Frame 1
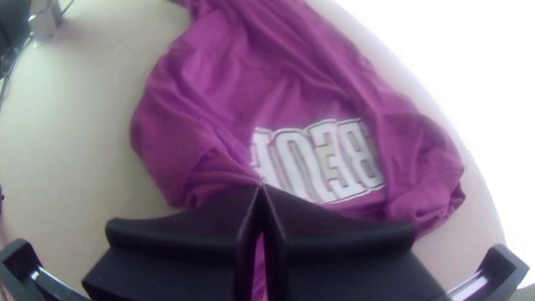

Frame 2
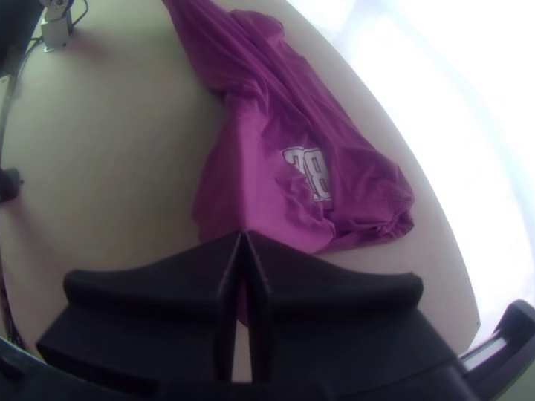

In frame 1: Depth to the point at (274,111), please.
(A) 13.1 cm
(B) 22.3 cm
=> B
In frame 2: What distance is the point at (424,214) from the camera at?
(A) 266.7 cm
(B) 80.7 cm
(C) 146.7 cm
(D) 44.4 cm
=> D
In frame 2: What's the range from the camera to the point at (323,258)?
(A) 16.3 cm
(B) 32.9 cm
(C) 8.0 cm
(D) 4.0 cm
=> B
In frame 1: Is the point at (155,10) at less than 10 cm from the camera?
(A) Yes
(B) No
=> B
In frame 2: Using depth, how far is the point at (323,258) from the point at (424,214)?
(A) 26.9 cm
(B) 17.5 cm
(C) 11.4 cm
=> A
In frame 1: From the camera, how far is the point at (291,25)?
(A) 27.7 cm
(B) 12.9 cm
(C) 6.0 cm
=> A
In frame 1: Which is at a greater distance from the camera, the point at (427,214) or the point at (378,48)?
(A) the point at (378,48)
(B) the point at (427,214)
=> A
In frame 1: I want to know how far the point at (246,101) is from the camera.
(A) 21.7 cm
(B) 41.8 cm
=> A
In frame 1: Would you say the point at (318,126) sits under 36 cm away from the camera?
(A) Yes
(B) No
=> A
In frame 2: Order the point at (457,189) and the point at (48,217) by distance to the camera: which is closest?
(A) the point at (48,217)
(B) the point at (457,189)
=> A
